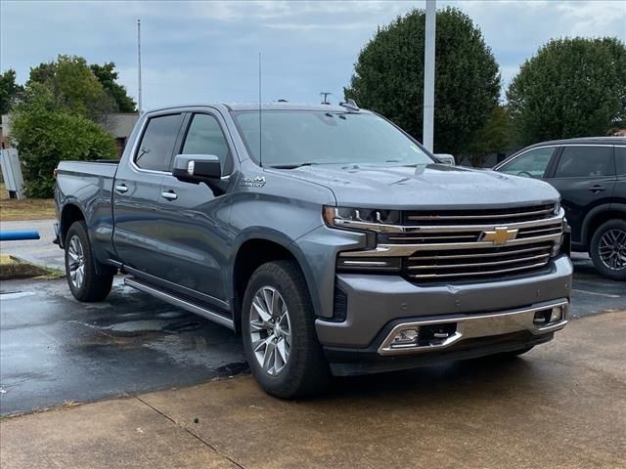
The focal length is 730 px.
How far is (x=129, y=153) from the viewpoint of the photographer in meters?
6.87

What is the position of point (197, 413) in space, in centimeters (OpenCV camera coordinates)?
(-71, 110, 447)

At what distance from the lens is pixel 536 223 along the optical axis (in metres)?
4.55

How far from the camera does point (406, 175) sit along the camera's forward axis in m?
4.79

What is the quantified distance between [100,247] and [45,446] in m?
3.45

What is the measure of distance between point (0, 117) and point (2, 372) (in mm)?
61474

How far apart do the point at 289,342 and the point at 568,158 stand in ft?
21.4

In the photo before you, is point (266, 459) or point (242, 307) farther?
point (242, 307)

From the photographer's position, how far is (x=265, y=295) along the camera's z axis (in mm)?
4711

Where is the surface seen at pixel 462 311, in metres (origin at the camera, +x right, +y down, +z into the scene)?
(0.85, 0.44, 4.16)

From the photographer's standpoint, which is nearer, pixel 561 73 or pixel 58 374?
pixel 58 374

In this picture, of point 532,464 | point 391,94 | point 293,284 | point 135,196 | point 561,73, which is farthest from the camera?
point 561,73

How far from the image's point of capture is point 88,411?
4.54 metres

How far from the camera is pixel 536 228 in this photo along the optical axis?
4578 mm

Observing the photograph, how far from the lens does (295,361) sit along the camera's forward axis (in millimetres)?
4422

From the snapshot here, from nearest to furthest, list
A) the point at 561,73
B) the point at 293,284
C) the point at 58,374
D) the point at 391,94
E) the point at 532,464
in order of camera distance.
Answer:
1. the point at 532,464
2. the point at 293,284
3. the point at 58,374
4. the point at 391,94
5. the point at 561,73

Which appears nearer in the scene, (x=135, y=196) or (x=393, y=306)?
(x=393, y=306)

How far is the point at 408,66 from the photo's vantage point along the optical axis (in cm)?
2591

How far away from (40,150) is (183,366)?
2152 centimetres

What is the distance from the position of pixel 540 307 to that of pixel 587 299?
3.78 m

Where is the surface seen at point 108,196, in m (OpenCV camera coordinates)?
(-1.96, -0.36, 6.96)

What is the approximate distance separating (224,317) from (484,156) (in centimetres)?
3957

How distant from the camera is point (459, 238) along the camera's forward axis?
421cm
